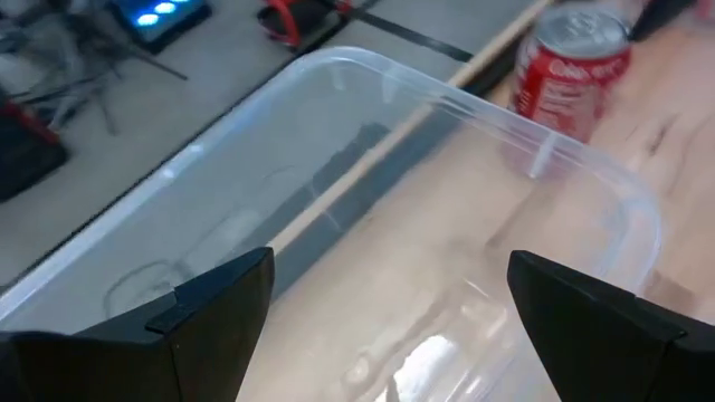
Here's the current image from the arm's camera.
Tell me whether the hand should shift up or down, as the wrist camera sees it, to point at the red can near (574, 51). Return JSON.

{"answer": "up"}

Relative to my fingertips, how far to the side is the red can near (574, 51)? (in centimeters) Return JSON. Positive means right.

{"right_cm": 11}

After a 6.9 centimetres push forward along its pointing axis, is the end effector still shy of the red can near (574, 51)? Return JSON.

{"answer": true}

